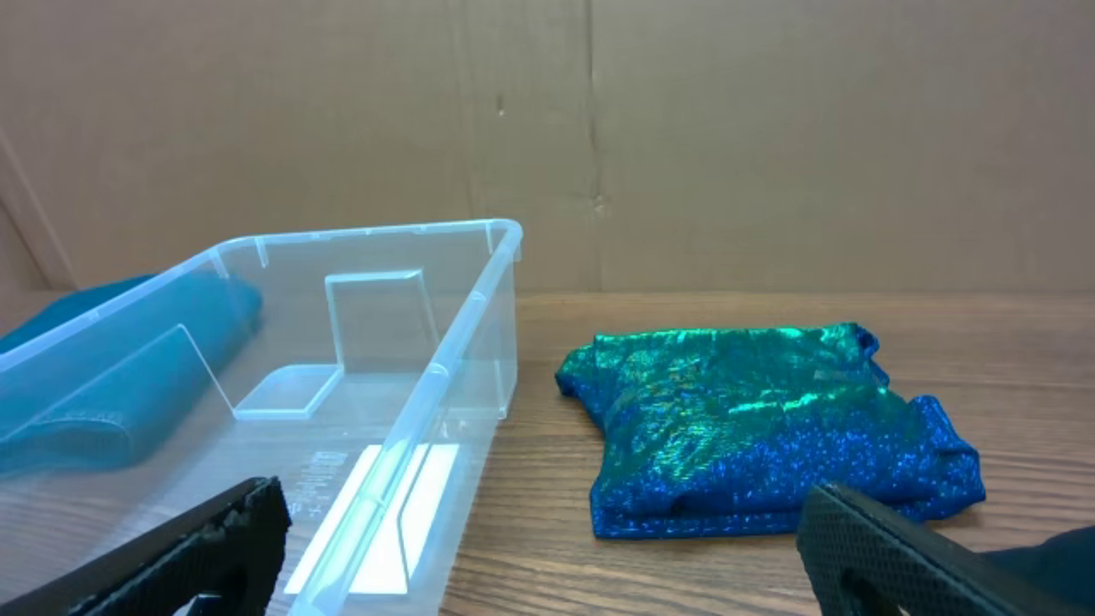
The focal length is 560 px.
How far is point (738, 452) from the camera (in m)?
0.305
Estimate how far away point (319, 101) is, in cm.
63.8
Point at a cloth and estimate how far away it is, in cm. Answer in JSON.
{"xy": [743, 416], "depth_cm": 32.8}
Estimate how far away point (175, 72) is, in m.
0.664
